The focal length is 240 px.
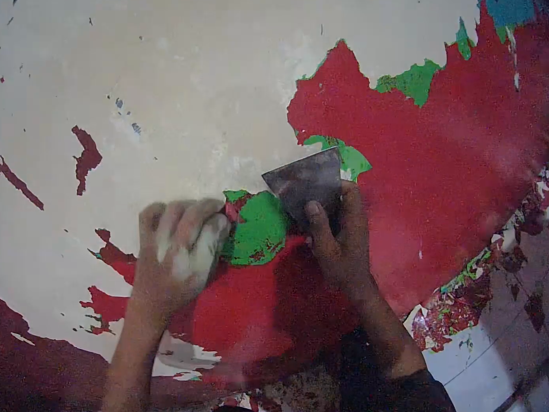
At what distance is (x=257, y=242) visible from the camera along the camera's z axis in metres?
0.279

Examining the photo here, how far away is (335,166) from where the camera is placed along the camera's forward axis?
22.3 cm

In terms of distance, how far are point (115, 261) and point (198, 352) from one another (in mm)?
303

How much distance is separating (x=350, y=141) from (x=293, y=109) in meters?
0.076

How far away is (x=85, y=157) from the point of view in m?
0.158

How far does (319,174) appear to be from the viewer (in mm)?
226

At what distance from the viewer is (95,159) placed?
0.535ft

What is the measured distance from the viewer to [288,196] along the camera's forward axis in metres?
0.241

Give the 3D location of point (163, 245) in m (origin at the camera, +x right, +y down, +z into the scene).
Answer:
(-0.093, 0.033, 0.188)

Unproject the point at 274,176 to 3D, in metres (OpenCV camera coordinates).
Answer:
(0.000, -0.027, 0.222)

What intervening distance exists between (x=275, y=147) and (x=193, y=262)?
0.125 metres

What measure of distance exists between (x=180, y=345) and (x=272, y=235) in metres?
0.299

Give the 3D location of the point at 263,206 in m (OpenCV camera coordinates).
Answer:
(-0.011, 0.000, 0.249)

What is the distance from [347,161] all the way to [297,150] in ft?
0.202

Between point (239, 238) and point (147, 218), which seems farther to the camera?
point (239, 238)

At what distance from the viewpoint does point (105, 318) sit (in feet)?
0.920

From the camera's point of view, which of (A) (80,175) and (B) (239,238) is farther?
(B) (239,238)

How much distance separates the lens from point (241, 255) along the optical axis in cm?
28.5

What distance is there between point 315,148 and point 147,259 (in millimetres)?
190

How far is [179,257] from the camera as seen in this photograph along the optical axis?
18.5 cm
